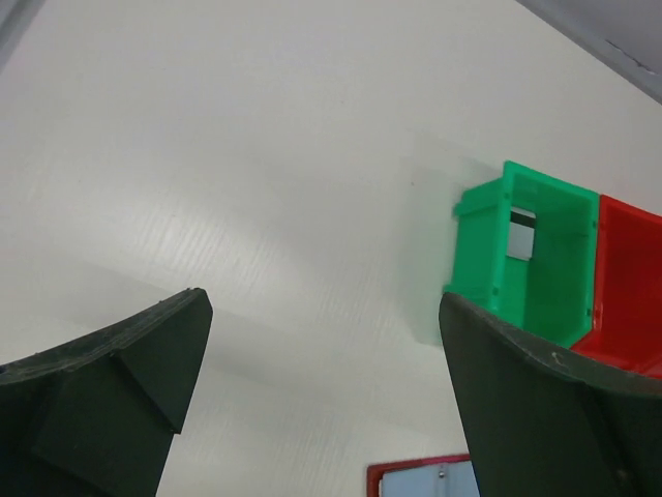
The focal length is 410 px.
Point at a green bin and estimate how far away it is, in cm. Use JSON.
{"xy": [541, 292], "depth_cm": 44.2}
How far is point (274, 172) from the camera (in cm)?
38.2
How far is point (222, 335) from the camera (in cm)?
35.1
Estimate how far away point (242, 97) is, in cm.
38.1
